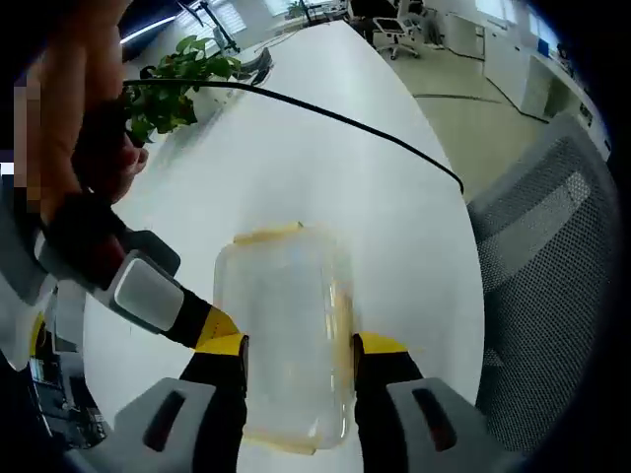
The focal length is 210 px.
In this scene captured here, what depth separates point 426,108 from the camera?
1.217m

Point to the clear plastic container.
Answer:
(286, 325)

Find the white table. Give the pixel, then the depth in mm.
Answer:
(325, 168), 270 mm

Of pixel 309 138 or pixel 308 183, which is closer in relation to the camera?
pixel 308 183

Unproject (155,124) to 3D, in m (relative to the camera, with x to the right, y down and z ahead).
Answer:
(-0.442, -0.323, 0.403)

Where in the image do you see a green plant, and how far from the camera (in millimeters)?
(168, 94), 338 millimeters

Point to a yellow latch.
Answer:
(268,234)

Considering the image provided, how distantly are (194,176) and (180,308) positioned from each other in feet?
1.295

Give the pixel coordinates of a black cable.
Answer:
(346,120)

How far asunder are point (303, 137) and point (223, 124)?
0.280m

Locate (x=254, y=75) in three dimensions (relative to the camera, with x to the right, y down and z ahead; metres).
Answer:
(-0.197, -0.574, 0.551)

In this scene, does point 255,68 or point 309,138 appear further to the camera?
point 255,68

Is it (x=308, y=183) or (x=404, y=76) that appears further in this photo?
(x=404, y=76)

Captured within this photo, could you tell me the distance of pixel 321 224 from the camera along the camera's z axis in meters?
0.237

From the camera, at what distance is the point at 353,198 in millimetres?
238

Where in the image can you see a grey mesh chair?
(552,256)

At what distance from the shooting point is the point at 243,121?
0.410m

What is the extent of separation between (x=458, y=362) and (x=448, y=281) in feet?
0.272

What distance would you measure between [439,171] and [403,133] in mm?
84

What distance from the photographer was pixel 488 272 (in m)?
0.169

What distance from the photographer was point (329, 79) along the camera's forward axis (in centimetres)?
38.4

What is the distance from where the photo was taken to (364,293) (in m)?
0.193

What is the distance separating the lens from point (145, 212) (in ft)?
1.404
